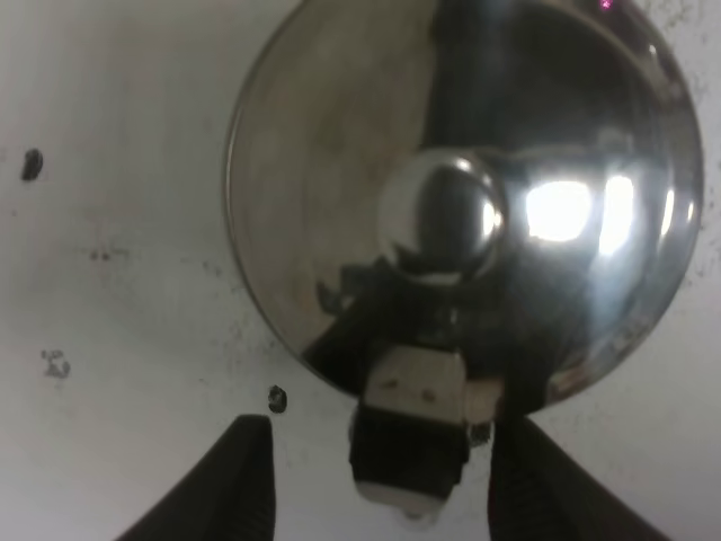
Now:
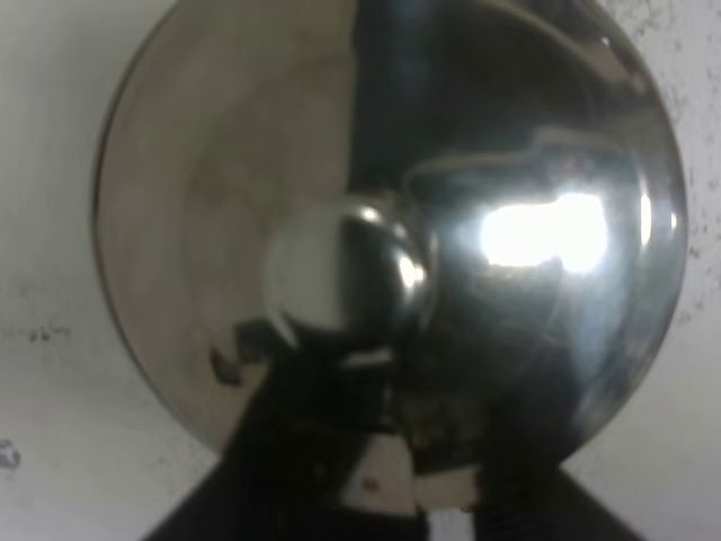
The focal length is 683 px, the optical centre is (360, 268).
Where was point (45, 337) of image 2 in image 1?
[105, 257]
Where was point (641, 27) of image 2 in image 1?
[672, 20]
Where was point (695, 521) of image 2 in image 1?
[680, 470]
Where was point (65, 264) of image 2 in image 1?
[132, 192]
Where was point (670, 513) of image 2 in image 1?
[658, 461]
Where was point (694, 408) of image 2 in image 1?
[688, 366]
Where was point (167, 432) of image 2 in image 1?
[208, 354]
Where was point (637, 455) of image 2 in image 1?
[632, 406]
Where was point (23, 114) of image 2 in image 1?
[108, 52]
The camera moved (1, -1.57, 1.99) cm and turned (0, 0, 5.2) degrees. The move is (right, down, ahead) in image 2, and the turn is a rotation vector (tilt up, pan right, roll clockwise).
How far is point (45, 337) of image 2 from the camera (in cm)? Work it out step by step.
In image 1: (105, 257)
Lens distortion: small
With the camera's turn undone = (105, 257) rotated by (0, 0, -5.2) degrees = (105, 280)
Parallax in x = 105 - 45 = 60 px
Pixels from centre = 105 - 360 = -255 px
Depth = (focal length × move right - pixels from centre × move ahead) / parallax = (683 × 1 - (-255) × 1.99) / 60 = (683 - (-507.45)) / 60 = 1190.45 / 60 = 19.8 cm
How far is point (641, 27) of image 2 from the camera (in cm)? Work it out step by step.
In image 1: (672, 20)
Lens distortion: small
With the camera's turn undone = (672, 20) rotated by (0, 0, -5.2) degrees = (648, -7)
Parallax in y = -7 - 27 = -34 px
Pixels from centre = -7 - 268 = -275 px
Depth = (focal length × move down - pixels from centre × move ahead) / parallax = (683 × (-1.57) - (-275) × 1.99) / (-34) = (-1072.31 - (-547.25)) / (-34) = -525.06 / (-34) = 15.4 cm
